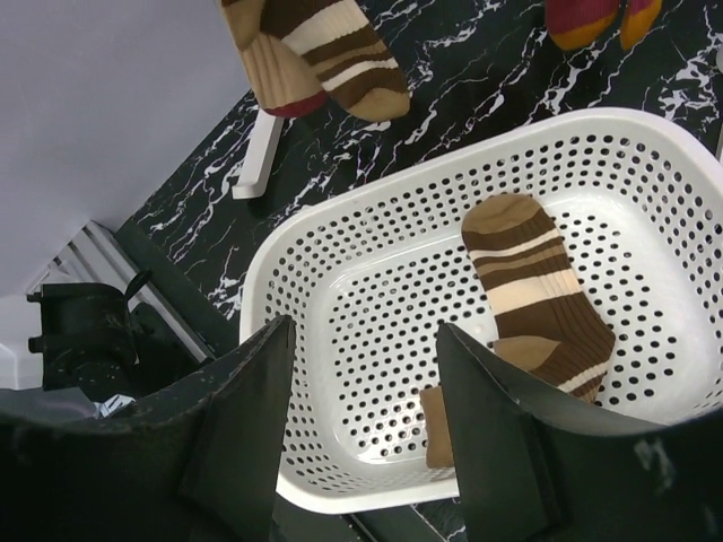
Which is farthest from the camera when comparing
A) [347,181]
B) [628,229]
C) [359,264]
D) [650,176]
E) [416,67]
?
[416,67]

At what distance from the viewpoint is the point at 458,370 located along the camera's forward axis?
0.382 ft

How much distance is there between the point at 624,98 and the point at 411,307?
289 mm

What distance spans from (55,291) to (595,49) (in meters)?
0.567

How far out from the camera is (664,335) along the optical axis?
324 mm

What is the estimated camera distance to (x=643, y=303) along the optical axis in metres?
0.342

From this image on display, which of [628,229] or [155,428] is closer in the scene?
[155,428]

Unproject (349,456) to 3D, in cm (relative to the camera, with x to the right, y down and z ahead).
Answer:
(-1.4, 15.2, 37.0)

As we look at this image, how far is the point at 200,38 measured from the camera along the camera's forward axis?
24.18 inches

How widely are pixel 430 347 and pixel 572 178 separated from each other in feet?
0.621

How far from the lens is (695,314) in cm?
31.8

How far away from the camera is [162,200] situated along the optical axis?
1.993 feet

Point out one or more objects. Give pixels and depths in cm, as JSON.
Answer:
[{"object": "basket", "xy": [452, 169], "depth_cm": 36.4}]

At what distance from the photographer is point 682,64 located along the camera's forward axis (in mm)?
417

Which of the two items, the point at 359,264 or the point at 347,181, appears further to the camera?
the point at 347,181

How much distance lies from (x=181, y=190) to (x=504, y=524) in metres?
0.614

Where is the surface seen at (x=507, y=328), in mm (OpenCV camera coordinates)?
(116, 43, 362)

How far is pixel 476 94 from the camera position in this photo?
491 mm
